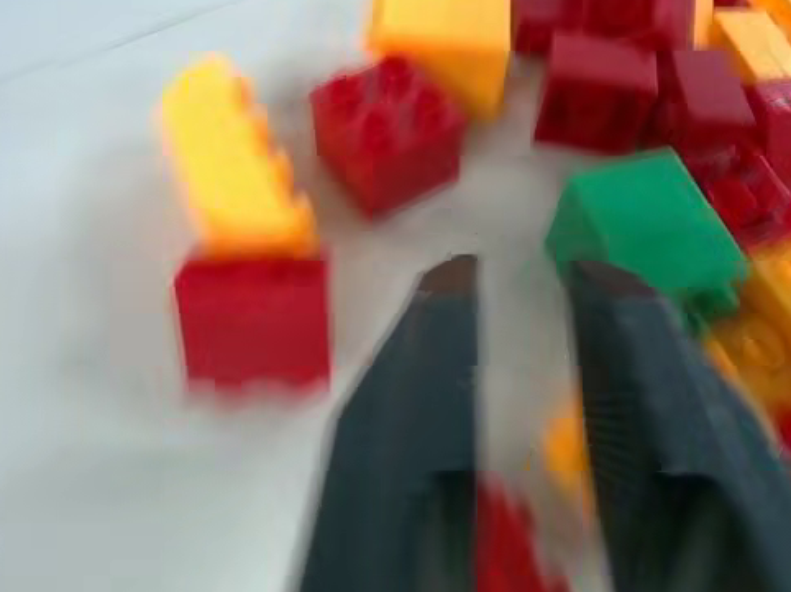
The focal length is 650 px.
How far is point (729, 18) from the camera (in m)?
0.200
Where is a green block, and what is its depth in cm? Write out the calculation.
Pixel: (635, 214)
Edges: (563, 193), (741, 251)
Span in the image = √((741 − 563)² + (251 − 193)²) = 187 px
Actual span ≈ 4.3 cm
Depth = focal length × actual span ÷ span in the image = 650 × 4.3 ÷ 187 = 14.9 cm
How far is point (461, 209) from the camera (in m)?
0.184
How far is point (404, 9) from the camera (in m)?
0.185
